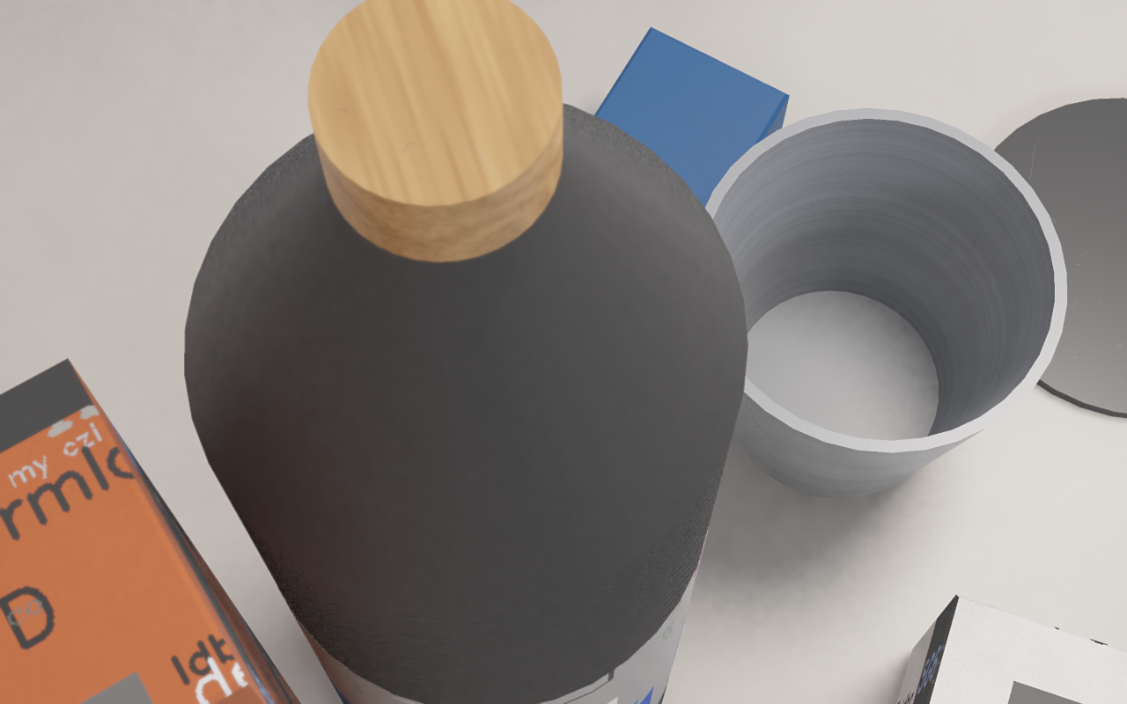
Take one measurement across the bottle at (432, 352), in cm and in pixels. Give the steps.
Real span ≈ 8.7 cm
Edges: (184, 352), (747, 352)
Apparent span = 747 - 184 = 563 px
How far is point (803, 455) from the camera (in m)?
0.477
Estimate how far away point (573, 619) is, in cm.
30.0
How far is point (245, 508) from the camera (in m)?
0.285
